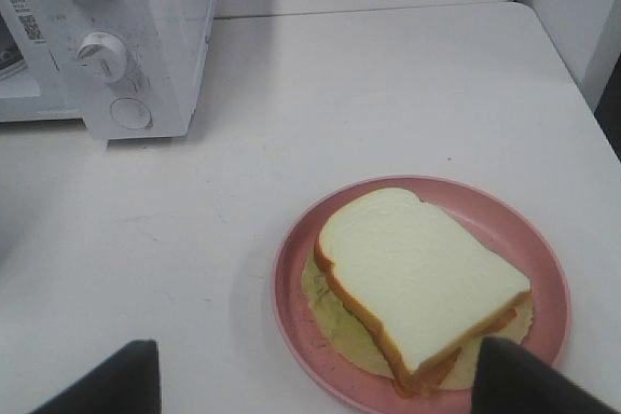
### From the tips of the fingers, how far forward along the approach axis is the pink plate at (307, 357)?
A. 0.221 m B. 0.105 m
A

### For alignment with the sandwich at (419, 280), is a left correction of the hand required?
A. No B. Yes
A

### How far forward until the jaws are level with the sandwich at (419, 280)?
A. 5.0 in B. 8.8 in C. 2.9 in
B

